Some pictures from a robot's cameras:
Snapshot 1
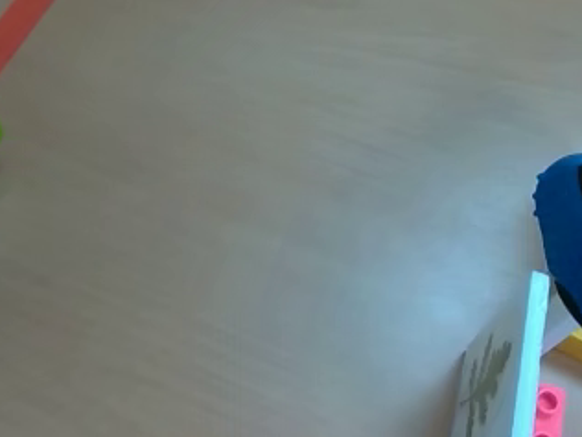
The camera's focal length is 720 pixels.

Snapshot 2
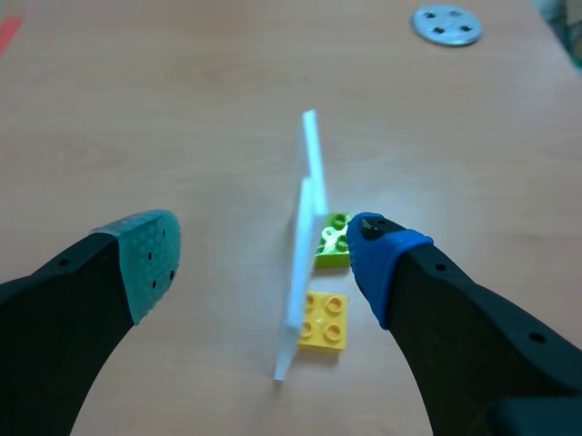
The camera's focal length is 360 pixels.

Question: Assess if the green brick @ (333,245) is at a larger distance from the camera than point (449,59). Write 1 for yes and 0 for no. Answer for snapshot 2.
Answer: 0

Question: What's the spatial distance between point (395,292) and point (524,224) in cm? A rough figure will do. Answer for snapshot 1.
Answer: Roughly 7 cm.

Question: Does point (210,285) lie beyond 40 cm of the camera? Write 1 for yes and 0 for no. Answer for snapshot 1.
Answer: 0

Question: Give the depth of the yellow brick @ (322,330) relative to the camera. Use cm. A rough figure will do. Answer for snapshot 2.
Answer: Roughly 21 cm.

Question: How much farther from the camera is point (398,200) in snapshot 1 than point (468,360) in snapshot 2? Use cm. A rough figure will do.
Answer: 27 cm.

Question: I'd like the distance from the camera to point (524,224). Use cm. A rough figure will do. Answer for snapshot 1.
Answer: Roughly 34 cm.

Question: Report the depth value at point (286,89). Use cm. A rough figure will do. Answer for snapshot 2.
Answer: Roughly 34 cm.

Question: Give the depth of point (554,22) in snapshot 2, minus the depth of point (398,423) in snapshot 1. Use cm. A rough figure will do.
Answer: 13 cm.

